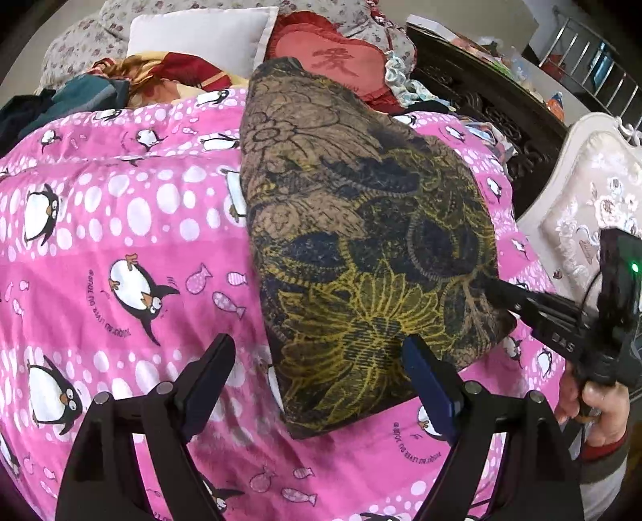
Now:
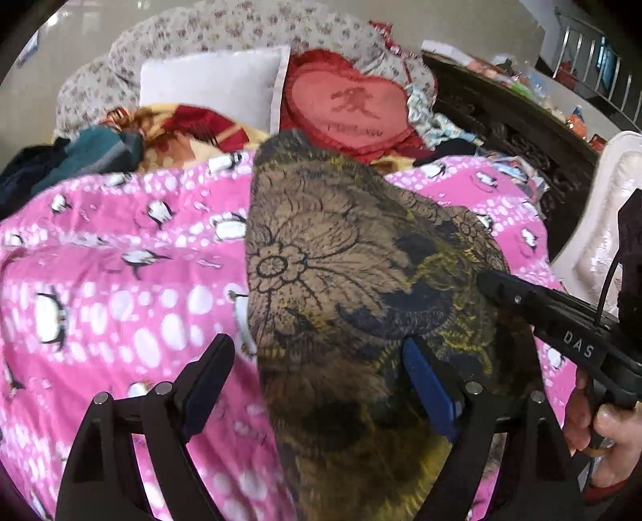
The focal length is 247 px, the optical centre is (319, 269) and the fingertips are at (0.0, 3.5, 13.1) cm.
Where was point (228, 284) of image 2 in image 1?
[221, 165]
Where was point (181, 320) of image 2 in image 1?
[176, 187]
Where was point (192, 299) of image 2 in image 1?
[188, 173]
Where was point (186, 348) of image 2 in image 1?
[178, 210]
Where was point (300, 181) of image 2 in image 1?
[293, 87]
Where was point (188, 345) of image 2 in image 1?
[180, 207]
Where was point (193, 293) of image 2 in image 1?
[189, 170]
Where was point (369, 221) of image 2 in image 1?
[348, 115]
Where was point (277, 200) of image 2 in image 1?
[273, 96]
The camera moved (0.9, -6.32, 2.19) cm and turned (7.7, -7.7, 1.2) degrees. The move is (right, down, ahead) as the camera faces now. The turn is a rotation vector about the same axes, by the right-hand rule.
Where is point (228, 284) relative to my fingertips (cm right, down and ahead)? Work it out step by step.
In image 1: (221, 165)
Lens distortion: too large to triangulate
Estimated depth ≈ 15.7 cm
Right of the camera ≈ -6.0 cm
Down from the camera ≈ 1.0 cm
Offset = (right, down, depth) - fingertips = (-6.0, 1.0, 15.7) - (0.0, 3.5, 13.1) = (-6.0, -2.5, 2.6) cm
Would the fingertips close on that exact spot? no
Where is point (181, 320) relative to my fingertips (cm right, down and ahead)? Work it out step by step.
In image 1: (176, 187)
Lens distortion: too large to triangulate
Estimated depth ≈ 13.2 cm
Right of the camera ≈ -8.4 cm
Down from the camera ≈ 3.1 cm
Offset = (right, down, depth) - fingertips = (-8.4, 3.1, 13.2) - (0.0, 3.5, 13.1) = (-8.4, -0.4, 0.1) cm
Would the fingertips close on that exact spot? no
